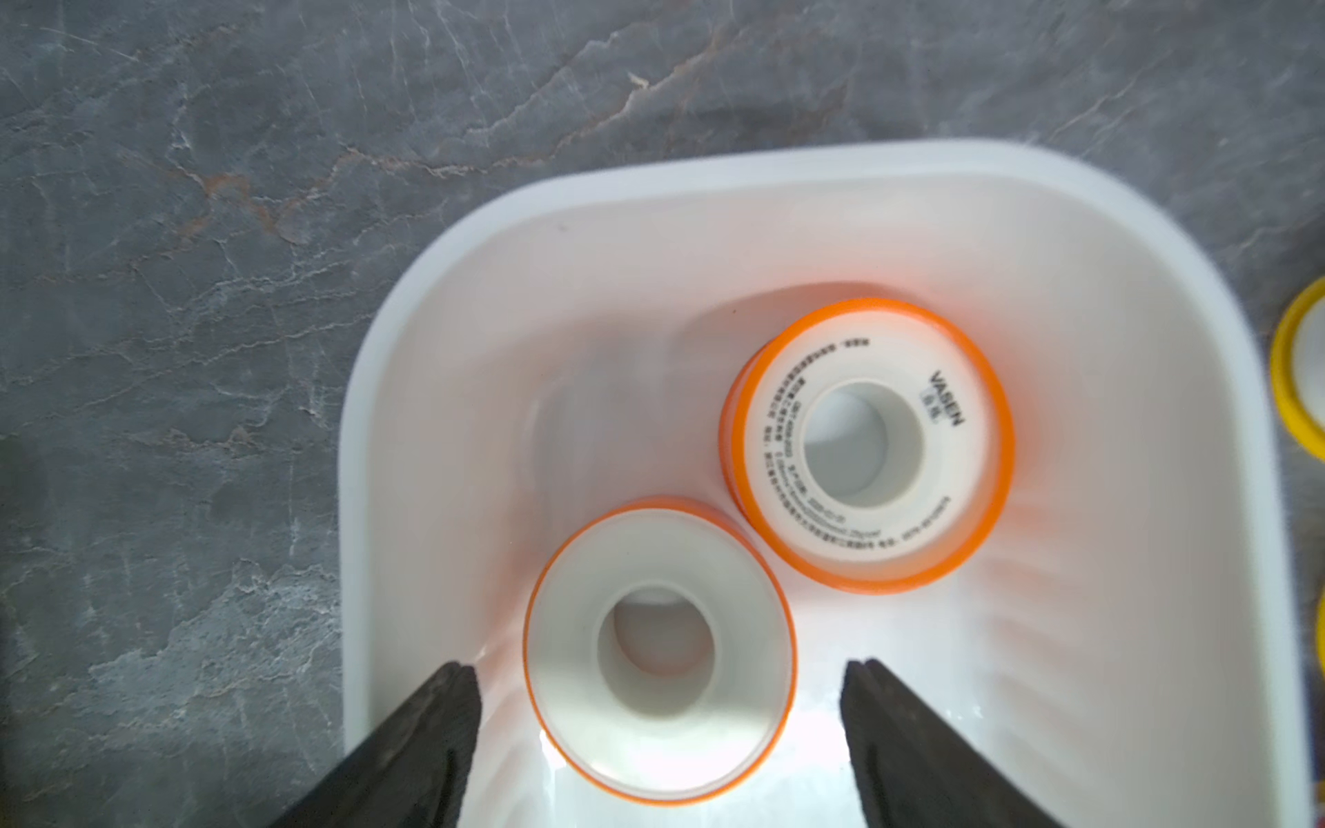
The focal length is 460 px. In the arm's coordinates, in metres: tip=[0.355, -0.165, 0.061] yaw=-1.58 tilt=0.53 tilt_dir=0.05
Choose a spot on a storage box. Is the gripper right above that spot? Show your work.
Storage box: at (716, 179)
Going straight down, the gripper lands at: (662, 621)
Offset right in the image ≈ 0.011 m
Offset up in the image ≈ 0.091 m
Image right, in the arm's axes = (cos(yaw), sin(yaw)) = (cos(-1.58), sin(-1.58)) = (-0.009, -1.000)
Image up, in the arm's axes = (-sin(yaw), cos(yaw)) = (1.000, -0.009)
Move = offset right × image right + offset up × image up = 0.011 × (-0.009, -1.000) + 0.091 × (1.000, -0.009) = (0.091, -0.012) m
New position = tip + move = (0.355, -0.165) + (0.091, -0.012) = (0.446, -0.177) m
Length of the move = √(0.091² + (-0.012)²) = 0.092 m
Lined up (within 0.02 m)? 0.092 ≥ 0.02, so no
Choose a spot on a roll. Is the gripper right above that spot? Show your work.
Roll: at (657, 559)
Going straight down, the gripper lands at: (662, 621)
Offset right in the image ≈ -0.001 m
Offset up in the image ≈ 0.018 m
Image right, in the arm's axes = (cos(yaw), sin(yaw)) = (cos(-1.58), sin(-1.58)) = (-0.009, -1.000)
Image up, in the arm's axes = (-sin(yaw), cos(yaw)) = (1.000, -0.009)
Move = offset right × image right + offset up × image up = -0.001 × (-0.009, -1.000) + 0.018 × (1.000, -0.009) = (0.018, 0.001) m
New position = tip + move = (0.355, -0.165) + (0.018, 0.001) = (0.373, -0.164) m
Length of the move = √(0.018² + 0.001²) = 0.018 m
Lined up (within 0.02 m)? 0.018 < 0.02, so yes
